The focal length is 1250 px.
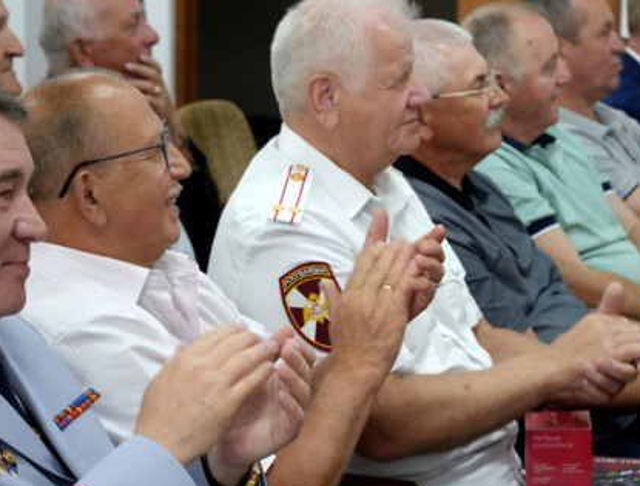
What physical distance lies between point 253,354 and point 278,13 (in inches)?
291

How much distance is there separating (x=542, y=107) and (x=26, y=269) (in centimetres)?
193

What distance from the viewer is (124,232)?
164cm

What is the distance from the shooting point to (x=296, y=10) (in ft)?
7.30

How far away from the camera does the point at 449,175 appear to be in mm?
2612

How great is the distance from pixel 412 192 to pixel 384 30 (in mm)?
315

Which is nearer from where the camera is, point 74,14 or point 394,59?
point 394,59

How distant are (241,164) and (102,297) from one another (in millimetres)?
2428

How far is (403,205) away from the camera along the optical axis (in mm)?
2267

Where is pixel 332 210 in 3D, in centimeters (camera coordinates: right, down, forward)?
(2, -5, 205)

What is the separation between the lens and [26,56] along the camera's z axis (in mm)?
5550

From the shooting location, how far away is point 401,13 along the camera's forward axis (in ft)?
7.47

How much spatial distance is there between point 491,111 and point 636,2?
2.15 metres

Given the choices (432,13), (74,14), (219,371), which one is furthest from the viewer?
(432,13)

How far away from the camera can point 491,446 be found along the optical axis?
82.8 inches

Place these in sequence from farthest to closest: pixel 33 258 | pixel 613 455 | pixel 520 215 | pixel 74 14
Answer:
1. pixel 74 14
2. pixel 520 215
3. pixel 613 455
4. pixel 33 258

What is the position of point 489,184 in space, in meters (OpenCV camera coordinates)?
(0.38, -0.13, 2.78)

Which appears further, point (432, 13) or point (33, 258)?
point (432, 13)

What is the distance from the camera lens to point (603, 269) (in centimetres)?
315

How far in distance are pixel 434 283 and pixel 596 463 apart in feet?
1.91

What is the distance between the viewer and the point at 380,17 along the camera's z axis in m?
2.20

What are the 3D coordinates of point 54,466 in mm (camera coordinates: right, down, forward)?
(-282, 238, 1344)

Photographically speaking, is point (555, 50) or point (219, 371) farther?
point (555, 50)
